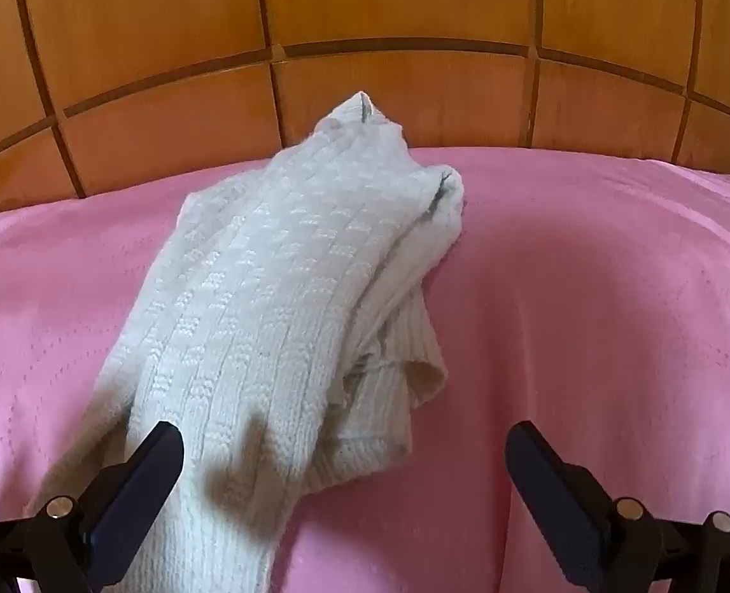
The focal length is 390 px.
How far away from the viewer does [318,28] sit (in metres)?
0.42

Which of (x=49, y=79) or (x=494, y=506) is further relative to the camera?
(x=49, y=79)

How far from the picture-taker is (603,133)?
55.0 cm

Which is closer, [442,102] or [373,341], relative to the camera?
[373,341]

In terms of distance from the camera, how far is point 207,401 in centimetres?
16.2

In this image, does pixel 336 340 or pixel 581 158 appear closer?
pixel 336 340

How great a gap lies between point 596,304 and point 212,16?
21.89 inches

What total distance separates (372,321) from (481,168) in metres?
0.39

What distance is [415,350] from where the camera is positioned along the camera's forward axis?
202 millimetres

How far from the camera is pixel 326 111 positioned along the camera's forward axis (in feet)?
1.66

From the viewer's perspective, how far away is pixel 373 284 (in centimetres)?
21.7

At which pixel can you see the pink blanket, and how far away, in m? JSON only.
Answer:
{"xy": [597, 305], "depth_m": 0.307}

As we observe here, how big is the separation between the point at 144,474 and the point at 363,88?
53.0 centimetres

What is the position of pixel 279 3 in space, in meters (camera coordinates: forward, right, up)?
(0.391, -0.102, 0.381)

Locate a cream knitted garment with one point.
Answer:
[273,299]

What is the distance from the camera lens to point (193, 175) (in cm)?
53.0

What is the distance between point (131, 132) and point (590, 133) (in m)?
0.74

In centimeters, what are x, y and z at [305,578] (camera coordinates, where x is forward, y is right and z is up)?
(14.6, -2.6, -13.2)

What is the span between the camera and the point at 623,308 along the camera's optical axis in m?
0.31
